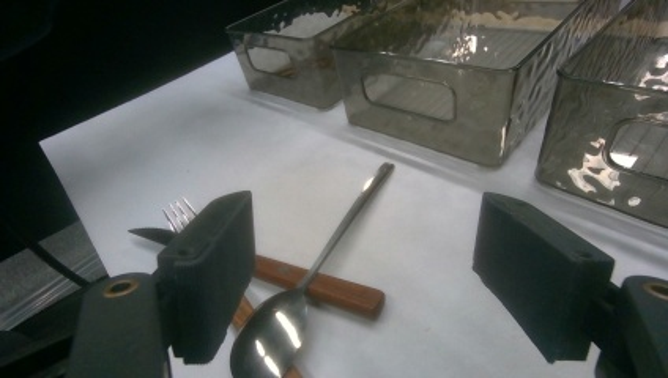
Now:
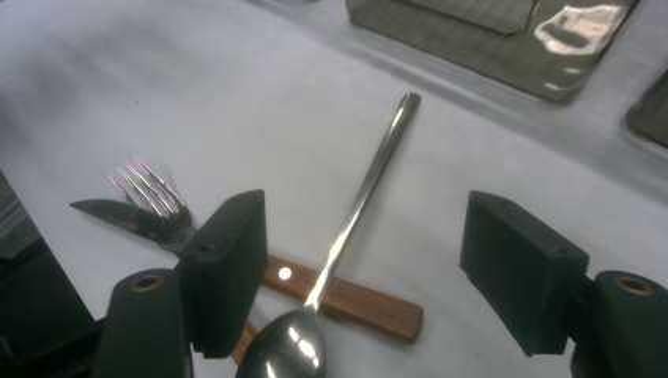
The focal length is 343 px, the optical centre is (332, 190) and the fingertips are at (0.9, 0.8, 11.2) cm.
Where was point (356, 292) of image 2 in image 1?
[335, 282]
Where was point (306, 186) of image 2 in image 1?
[305, 219]
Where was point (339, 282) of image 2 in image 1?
[323, 276]
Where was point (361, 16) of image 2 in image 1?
[356, 118]
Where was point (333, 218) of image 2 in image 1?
[323, 239]
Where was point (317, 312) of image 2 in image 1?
[304, 292]
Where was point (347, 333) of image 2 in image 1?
[326, 316]
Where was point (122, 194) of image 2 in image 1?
[169, 225]
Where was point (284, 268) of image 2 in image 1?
[281, 266]
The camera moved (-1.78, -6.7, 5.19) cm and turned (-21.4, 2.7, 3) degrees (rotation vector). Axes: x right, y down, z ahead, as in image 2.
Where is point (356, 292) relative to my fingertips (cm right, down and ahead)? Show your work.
In image 1: (335, 282)
Lens distortion: small
Without the rotation = (335, 282) rotated by (21.4, -2.7, -3) degrees = (320, 152)
Parallax in y = 152 - 292 = -140 px
Pixels from centre = 152 - 190 = -38 px
Depth = (focal length · move down - pixels from centre · move ahead) / parallax = (343 · (-6.7) - (-38) · 5.19) / (-140) = (-2298.1 - (-197.22)) / (-140) = -2100.88 / (-140) = 15.0 cm
Right of the camera = (x - centre x) · depth / focal length = (356 - 332) · 15.0 / 343 = 1.0 cm
Down from the camera = (y - centre y) · depth / focal length = (292 - 190) · 15.0 / 343 = 4.5 cm
Offset = (right, down, depth) - fingertips = (1.0, 4.5, 15.0) - (0.9, 0.8, 11.2) = (0.1, 3.7, 3.8) cm
Between the fingers? no
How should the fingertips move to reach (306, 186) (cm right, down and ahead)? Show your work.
In image 1: (305, 219)
Lens distortion: small
Without the rotation = (305, 219) rotated by (21.4, -2.7, -3) degrees = (285, 90)
Parallax in y = 90 - 186 = -96 px
Pixels from centre = 90 - 190 = -100 px
Depth = (focal length · move down - pixels from centre · move ahead) / parallax = (343 · (-6.7) - (-100) · 5.19) / (-96) = (-2298.1 - (-519)) / (-96) = -1779.1 / (-96) = 18.5 cm
Right of the camera = (x - centre x) · depth / focal length = (306 - 332) · 18.5 / 343 = -1.4 cm
Down from the camera = (y - centre y) · depth / focal length = (186 - 190) · 18.5 / 343 = -0.2 cm
Offset = (right, down, depth) - fingertips = (-1.4, -0.2, 18.5) - (0.9, 0.8, 11.2) = (-2.3, -1.0, 7.3) cm
Between the fingers? no
